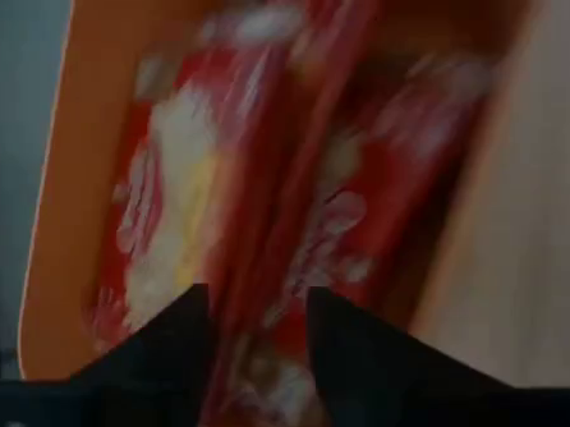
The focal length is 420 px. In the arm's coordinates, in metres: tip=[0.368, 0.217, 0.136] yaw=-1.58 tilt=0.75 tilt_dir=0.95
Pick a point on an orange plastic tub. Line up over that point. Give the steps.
Orange plastic tub: at (58, 230)
Where the gripper would land: (363, 288)
Offset right in the image ≈ -0.141 m
Offset up in the image ≈ 0.027 m
Image right, in the arm's axes = (cos(yaw), sin(yaw)) = (cos(-1.58), sin(-1.58)) = (-0.009, -1.000)
Image up, in the arm's axes = (-sin(yaw), cos(yaw)) = (1.000, -0.009)
Move = offset right * image right + offset up * image up = -0.141 * (-0.009, -1.000) + 0.027 * (1.000, -0.009) = (0.028, 0.141) m
Goal = tip + move = (0.368, 0.217) + (0.028, 0.141) = (0.396, 0.358) m
Distance to move = sqrt(0.028^2 + 0.141^2) = 0.144 m
Lined up before the move (within 0.02 m)? 0.144 >= 0.02, so no
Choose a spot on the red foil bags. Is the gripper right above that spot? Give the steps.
Red foil bags: at (249, 192)
Where the gripper would land: (363, 288)
Offset right in the image ≈ -0.028 m
Offset up in the image ≈ 0.037 m
Image right, in the arm's axes = (cos(yaw), sin(yaw)) = (cos(-1.58), sin(-1.58)) = (-0.009, -1.000)
Image up, in the arm's axes = (-sin(yaw), cos(yaw)) = (1.000, -0.009)
Move = offset right * image right + offset up * image up = -0.028 * (-0.009, -1.000) + 0.037 * (1.000, -0.009) = (0.037, 0.028) m
Goal = tip + move = (0.368, 0.217) + (0.037, 0.028) = (0.405, 0.245) m
Distance to move = sqrt(0.037^2 + 0.028^2) = 0.046 m
Lined up (within 0.02 m)? 0.046 >= 0.02, so no
